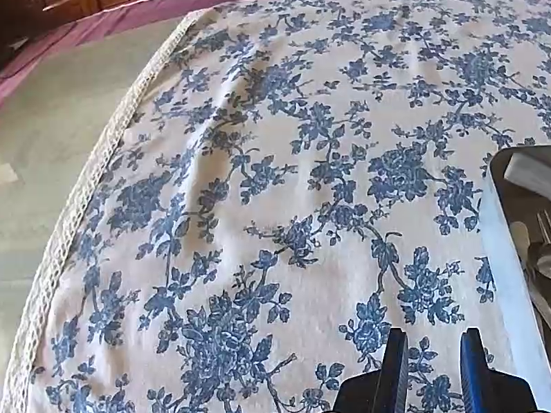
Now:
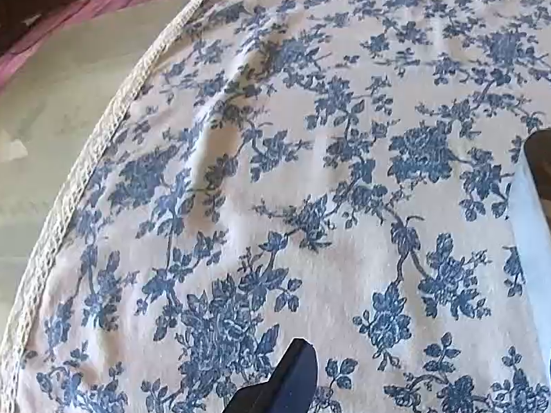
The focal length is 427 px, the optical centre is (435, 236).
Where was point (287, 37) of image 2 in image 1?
[270, 64]
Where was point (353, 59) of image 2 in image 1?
[333, 84]
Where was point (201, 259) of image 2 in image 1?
[198, 278]
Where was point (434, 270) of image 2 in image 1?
[411, 281]
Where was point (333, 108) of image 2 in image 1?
[315, 133]
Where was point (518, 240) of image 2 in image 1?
[488, 251]
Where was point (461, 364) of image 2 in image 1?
[438, 365]
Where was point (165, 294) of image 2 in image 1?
[166, 310]
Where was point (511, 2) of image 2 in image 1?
[484, 22]
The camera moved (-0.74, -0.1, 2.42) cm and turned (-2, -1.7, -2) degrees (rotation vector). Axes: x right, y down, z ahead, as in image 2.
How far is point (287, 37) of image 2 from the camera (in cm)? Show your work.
In image 1: (270, 64)
Lens distortion: too large to triangulate
Depth ≈ 42.0 cm
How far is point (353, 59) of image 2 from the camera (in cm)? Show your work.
In image 1: (333, 84)
Lens distortion: too large to triangulate
Depth ≈ 39.4 cm
